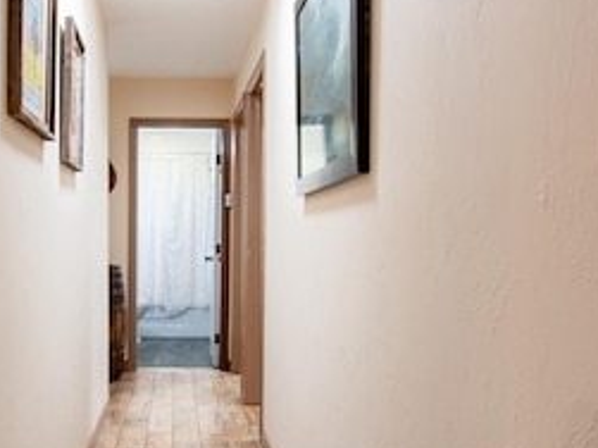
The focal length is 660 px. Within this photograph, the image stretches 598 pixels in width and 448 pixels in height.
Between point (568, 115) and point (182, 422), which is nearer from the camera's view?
point (568, 115)

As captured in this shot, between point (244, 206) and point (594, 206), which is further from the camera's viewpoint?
point (244, 206)

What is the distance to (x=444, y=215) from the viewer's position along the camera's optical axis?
1242 millimetres

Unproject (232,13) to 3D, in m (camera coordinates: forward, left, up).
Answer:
(3.79, 0.40, 1.18)

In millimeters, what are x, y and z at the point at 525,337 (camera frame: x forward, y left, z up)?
(976, -297, -158)

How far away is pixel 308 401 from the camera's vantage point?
7.67 ft

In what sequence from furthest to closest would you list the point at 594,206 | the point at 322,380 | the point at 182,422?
1. the point at 182,422
2. the point at 322,380
3. the point at 594,206

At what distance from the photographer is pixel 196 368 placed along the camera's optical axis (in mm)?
5348

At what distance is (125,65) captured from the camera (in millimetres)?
4756

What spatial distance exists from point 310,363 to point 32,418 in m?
0.96

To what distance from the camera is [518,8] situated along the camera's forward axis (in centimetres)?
102

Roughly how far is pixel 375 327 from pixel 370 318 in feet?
0.13

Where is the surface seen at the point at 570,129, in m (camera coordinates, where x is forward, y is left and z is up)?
(0.88, -0.31, 0.11)

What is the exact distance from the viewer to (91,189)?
3226 mm

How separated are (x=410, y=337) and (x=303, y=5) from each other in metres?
1.36

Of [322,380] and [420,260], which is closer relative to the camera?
[420,260]

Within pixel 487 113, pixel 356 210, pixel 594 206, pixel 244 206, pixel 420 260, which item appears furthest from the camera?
pixel 244 206

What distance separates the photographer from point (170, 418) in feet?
12.5

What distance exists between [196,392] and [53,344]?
2.47 meters

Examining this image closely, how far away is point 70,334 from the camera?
8.30 feet

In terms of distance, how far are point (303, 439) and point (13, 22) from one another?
169 centimetres

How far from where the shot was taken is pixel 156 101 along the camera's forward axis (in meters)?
5.11

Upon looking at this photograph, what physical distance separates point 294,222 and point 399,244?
1.23 meters
